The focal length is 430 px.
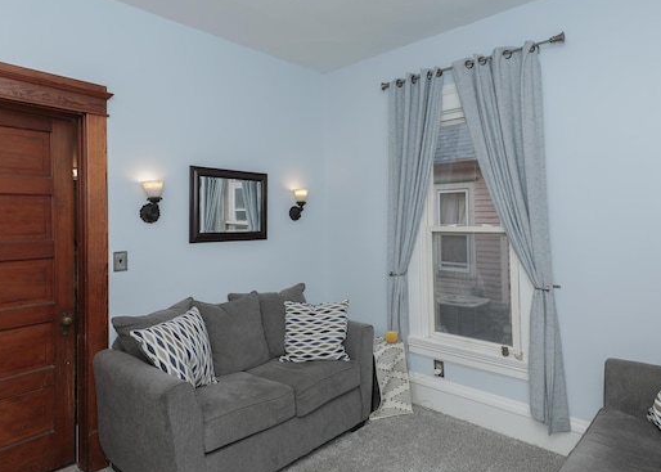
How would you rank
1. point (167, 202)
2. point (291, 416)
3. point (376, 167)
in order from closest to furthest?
point (291, 416)
point (167, 202)
point (376, 167)

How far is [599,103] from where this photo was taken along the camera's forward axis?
2.62 meters

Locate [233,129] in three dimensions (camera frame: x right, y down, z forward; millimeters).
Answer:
(-769, -841, 3400)

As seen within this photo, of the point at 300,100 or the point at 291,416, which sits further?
the point at 300,100

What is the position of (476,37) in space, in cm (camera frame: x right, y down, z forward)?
(103, -140, 312)

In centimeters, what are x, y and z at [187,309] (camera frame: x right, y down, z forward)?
(-97, 50, 287)

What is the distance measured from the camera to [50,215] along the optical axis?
8.26ft

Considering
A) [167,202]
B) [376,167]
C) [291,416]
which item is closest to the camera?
[291,416]

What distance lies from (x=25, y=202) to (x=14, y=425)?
1256 millimetres

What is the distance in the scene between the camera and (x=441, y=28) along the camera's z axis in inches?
127

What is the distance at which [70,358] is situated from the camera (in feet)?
8.42

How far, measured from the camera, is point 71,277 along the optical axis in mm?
2589

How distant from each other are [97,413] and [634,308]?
127 inches

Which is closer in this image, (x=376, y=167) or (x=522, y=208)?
(x=522, y=208)

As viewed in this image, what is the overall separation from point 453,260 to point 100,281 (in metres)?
2.47

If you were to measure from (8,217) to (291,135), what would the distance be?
2.23 meters

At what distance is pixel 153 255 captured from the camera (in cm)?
289

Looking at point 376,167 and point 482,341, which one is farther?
point 376,167

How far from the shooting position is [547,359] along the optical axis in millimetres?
2735

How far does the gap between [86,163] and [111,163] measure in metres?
0.16

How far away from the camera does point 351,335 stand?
3084mm

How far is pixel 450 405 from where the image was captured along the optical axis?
10.7 ft

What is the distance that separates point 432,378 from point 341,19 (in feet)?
9.00
